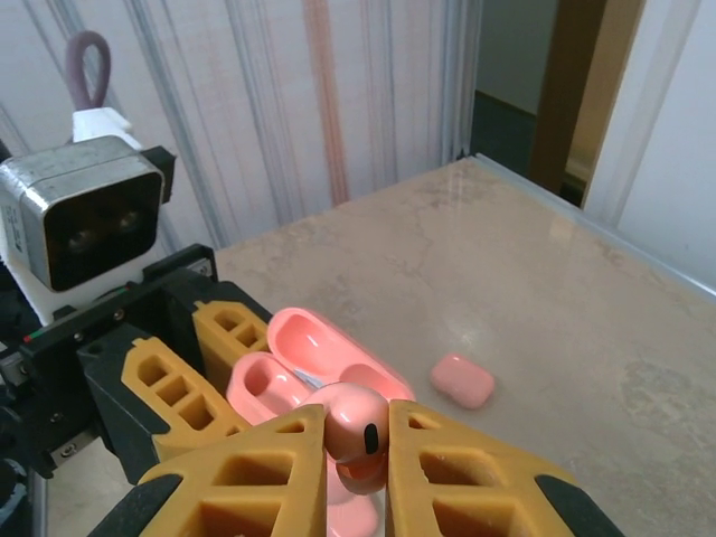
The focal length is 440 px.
[request] Judging from the image, how far is the shut pink box at (462,380) from the table at (537,291)? No need to be exact.
[reply] 18 cm
[request] How far does the surface at (346,129) lie from the point of view of this shot? No need to be exact.
[reply] 74 cm
[request] Tell me whether the table at (537,291) is closer to the camera than the shut pink box at (462,380).
[reply] No
